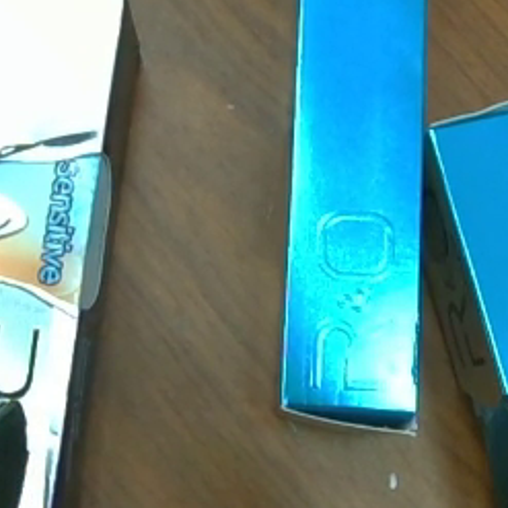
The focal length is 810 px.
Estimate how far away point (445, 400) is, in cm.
28.7
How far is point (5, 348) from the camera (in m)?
0.239
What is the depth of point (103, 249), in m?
0.264
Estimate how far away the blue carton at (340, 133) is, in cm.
24.4
